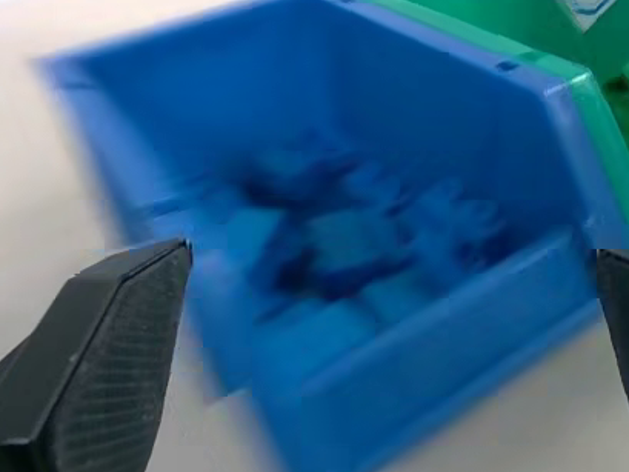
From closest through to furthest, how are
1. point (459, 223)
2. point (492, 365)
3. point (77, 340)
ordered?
point (77, 340) < point (492, 365) < point (459, 223)

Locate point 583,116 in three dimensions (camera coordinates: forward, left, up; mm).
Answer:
(165, -75, 34)

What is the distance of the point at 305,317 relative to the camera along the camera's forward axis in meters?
0.202

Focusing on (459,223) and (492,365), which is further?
(459,223)

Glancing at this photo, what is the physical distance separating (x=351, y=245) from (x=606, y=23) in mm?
175

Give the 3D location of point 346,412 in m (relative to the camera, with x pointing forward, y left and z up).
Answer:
(0.132, -0.007, -0.039)

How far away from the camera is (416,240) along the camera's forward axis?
20.9cm

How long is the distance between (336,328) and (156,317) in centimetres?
10.8

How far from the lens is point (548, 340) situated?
0.497 feet

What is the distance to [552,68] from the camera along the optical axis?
0.171 metres

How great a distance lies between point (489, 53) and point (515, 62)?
0.010m

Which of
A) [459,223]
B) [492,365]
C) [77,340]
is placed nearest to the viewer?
[77,340]

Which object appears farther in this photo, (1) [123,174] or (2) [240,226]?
(2) [240,226]

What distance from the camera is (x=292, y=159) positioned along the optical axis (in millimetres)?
260

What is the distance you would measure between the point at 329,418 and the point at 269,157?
14.9cm

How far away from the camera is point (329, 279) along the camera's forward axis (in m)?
0.207

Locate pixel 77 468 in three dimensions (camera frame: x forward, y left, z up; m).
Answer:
(0.064, 0.024, -0.024)

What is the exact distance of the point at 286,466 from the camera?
0.425 feet

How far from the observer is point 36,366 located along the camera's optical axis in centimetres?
6.5

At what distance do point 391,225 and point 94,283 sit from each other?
15.3cm

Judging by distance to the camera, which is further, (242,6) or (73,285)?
(242,6)

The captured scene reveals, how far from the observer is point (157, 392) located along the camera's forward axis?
8.7 cm

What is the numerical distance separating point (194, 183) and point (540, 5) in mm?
193
